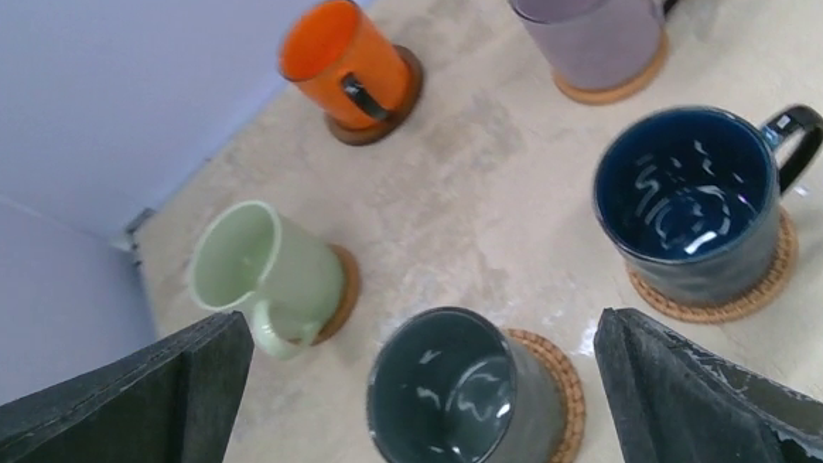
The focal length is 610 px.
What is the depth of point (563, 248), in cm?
42.4
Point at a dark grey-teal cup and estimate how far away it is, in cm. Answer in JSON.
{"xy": [463, 398], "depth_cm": 39.5}
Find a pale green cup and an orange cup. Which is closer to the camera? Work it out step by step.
Pale green cup: pixel (275, 266), depth ≈ 42.3 cm
Orange cup: pixel (341, 64), depth ≈ 48.6 cm
Depths: 42.3 < 48.6
Closer to the camera: pale green cup
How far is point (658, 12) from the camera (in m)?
0.428
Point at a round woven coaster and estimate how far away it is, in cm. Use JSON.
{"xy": [570, 391], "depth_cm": 37.6}
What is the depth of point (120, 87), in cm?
62.5
